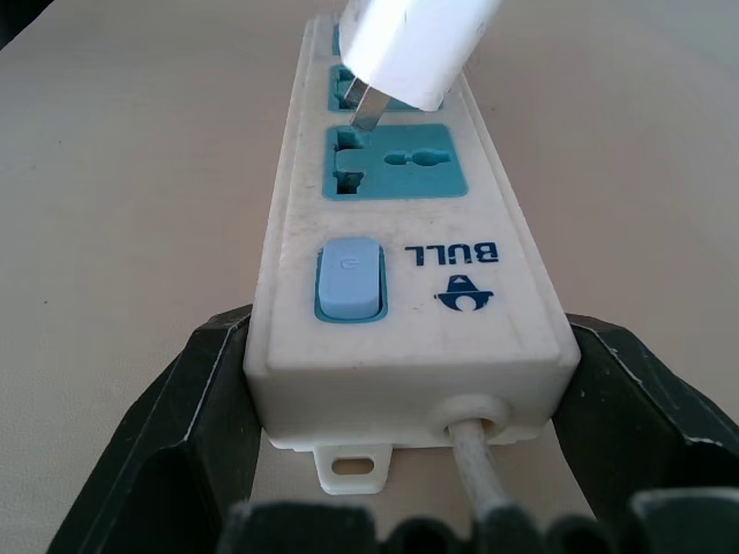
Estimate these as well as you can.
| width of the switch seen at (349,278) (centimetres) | 1.1 |
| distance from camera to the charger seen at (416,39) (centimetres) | 8.7 |
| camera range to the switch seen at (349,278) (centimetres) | 8.0 |
